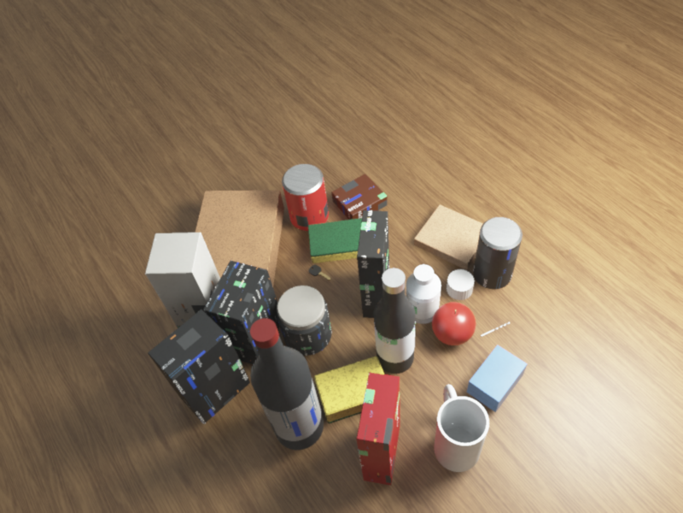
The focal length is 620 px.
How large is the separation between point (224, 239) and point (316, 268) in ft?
0.557

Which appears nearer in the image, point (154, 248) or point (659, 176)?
point (154, 248)

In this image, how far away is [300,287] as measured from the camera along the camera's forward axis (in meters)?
0.980

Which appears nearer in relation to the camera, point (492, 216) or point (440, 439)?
point (440, 439)

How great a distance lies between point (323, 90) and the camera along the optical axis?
1.400 meters

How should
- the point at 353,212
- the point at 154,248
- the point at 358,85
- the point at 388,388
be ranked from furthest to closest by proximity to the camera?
1. the point at 358,85
2. the point at 353,212
3. the point at 154,248
4. the point at 388,388

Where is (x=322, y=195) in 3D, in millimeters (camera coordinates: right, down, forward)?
(-34, -109, 1113)

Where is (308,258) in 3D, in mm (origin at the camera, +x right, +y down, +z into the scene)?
(-60, 4, 1132)

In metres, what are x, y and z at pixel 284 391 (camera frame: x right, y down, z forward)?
(-0.070, 0.167, 0.771)

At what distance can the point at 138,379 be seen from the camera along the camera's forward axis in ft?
3.342

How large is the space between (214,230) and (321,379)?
1.143 feet

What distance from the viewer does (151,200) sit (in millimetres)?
1247

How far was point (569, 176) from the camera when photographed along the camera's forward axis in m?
1.196

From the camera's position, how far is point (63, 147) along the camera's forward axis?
4.458 ft

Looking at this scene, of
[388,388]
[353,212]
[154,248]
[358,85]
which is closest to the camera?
[388,388]

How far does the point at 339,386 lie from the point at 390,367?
0.088 m

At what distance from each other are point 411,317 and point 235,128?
680 mm

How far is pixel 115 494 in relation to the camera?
0.913 metres

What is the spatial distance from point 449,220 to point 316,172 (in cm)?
25.6

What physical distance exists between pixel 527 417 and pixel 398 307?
0.275 metres

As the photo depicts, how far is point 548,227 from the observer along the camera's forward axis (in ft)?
3.706

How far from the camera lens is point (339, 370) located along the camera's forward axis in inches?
37.69

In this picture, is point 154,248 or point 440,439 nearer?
point 440,439
